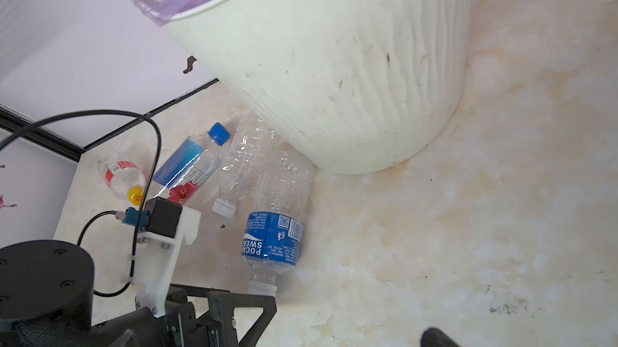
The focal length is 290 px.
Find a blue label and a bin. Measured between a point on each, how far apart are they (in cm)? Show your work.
Blue label: at (270, 240), depth: about 30.4 cm
Bin: at (347, 71), depth: about 19.6 cm
Offset across the image: about 13.9 cm
Depth offset = 30.4 - 19.6 = 10.8 cm
Straight-line distance = sqrt(offset across the image^2 + depth offset^2) = sqrt(13.9^2 + 10.8^2) = 17.6 cm
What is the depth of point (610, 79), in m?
0.254
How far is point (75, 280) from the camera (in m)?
0.171
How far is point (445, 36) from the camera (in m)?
0.210
